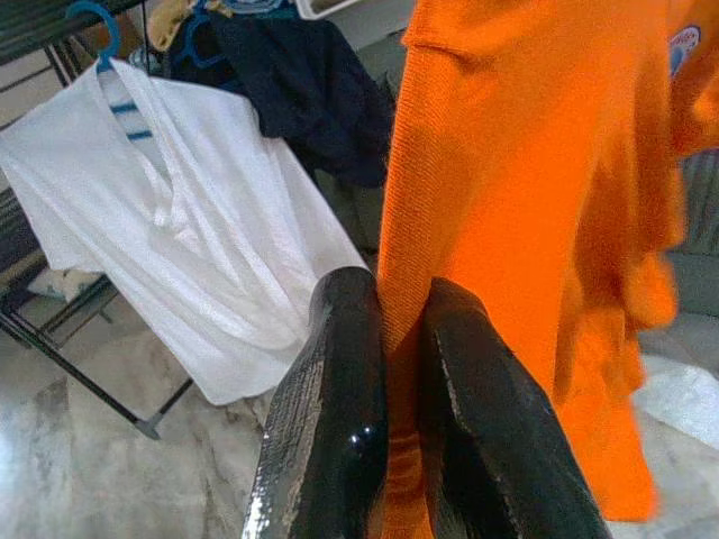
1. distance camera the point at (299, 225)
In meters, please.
Roughly 0.833 m.
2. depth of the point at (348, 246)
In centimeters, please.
Roughly 89.7 cm.
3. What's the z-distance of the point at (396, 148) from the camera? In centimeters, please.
Roughly 7.2 cm.
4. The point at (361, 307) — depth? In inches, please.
Roughly 2.8 in.
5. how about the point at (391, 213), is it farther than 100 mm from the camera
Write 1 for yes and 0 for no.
0
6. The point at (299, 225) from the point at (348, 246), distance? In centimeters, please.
Roughly 11.5 cm.
